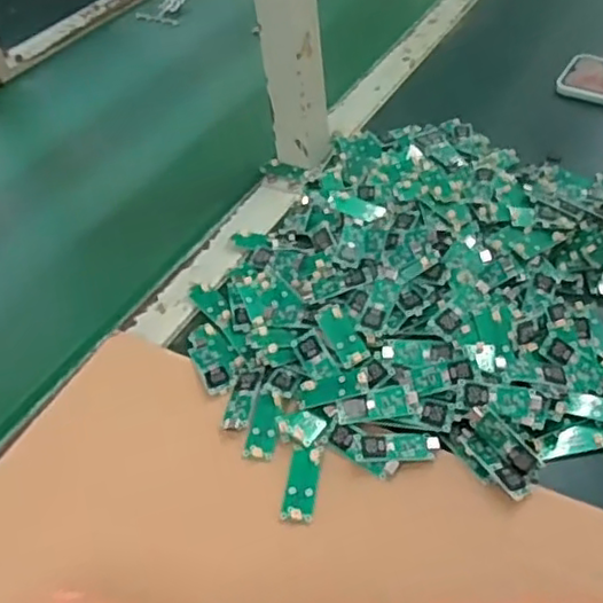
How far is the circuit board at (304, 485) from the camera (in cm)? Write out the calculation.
Opposite edges: (310, 446), (295, 523)
Physical size ≈ 4.7 cm
Size in the image = √((310 - 295)² + (523 - 446)²) = 78 px
Focal length ≈ 730 px
Distance from the camera = focal length · physical size / size in the image = 730 · 4.7 / 78 = 44.0 cm
